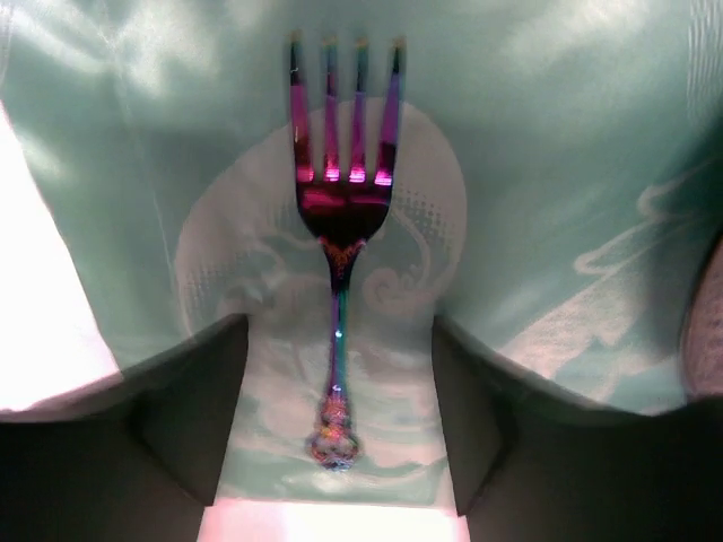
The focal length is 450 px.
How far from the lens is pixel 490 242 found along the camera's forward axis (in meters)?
0.127

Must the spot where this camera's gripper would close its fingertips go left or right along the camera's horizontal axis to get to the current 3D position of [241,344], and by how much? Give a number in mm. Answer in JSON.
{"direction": "left", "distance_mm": 31}

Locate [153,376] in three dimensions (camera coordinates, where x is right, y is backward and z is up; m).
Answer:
(-0.041, -0.091, -0.021)

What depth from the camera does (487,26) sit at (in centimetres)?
9.1

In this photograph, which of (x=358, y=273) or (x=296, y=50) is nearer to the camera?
(x=296, y=50)

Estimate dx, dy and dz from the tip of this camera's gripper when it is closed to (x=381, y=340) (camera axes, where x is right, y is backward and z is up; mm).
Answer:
(15, -7, -6)

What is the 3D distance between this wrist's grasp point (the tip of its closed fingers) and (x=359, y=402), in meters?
0.050

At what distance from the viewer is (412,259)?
0.431 feet

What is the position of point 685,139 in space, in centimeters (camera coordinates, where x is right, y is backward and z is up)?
(8.0, -10.5, 3.3)

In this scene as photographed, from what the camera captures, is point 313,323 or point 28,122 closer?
point 28,122

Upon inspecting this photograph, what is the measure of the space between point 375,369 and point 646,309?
9.4cm

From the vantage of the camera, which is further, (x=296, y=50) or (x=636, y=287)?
(x=636, y=287)

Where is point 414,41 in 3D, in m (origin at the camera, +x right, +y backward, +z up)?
(0.013, -0.093, 0.050)

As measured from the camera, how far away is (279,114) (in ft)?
0.344

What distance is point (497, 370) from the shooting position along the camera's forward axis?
0.094 meters

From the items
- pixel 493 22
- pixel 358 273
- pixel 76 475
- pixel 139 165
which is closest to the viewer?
pixel 76 475

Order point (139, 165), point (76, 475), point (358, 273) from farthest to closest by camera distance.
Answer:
point (358, 273)
point (139, 165)
point (76, 475)

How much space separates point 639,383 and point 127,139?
19.4 centimetres

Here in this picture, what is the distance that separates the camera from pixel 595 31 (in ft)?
0.297

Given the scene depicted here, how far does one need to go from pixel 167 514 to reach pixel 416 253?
0.089 m

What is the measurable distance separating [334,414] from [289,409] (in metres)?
0.019

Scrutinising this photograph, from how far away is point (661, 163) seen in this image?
0.109m

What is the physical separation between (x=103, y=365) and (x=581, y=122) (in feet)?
0.596

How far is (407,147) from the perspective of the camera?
10.9 cm

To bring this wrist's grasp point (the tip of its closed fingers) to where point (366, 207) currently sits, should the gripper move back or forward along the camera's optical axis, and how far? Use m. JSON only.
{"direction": "back", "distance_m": 0.029}

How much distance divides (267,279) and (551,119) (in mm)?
90

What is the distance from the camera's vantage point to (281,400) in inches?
7.20
